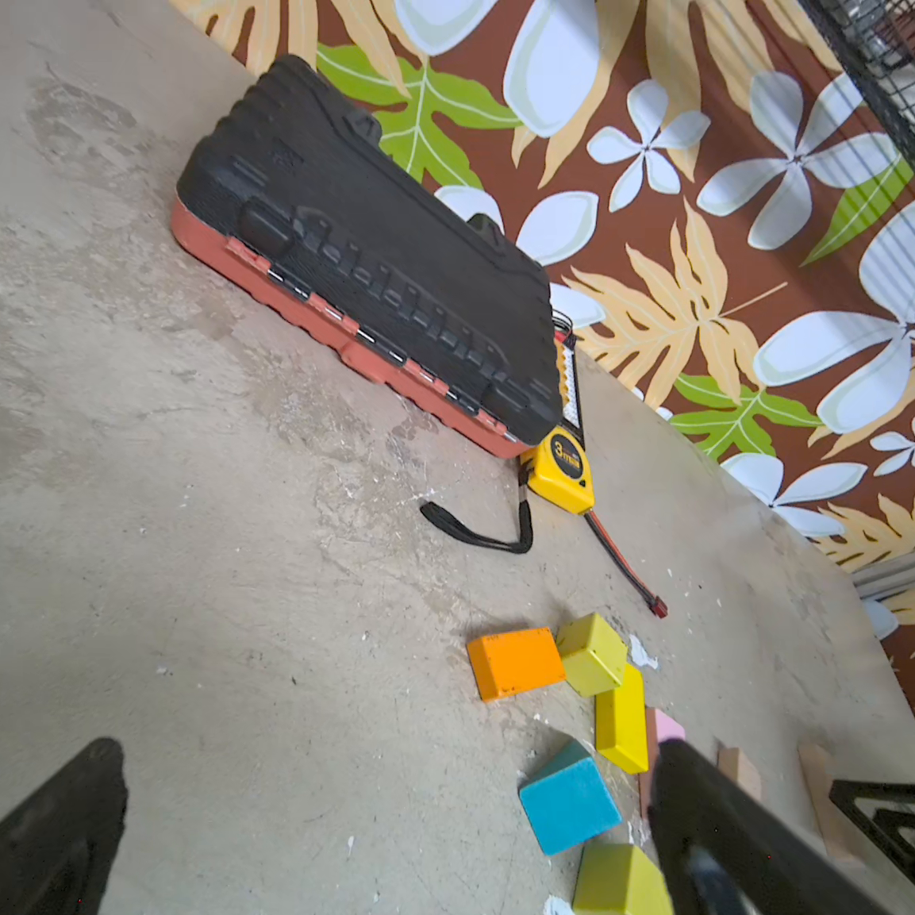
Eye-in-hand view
- Suppose the robot wants the black case at x=288, y=182 to leave its view as fast as possible. Should it rotate the camera right or left? Format: JSON
- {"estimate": "right"}
- Would nudging the camera rightward bring the black case at x=288, y=182 closer to the middle of the view? Format: JSON
- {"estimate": "no"}
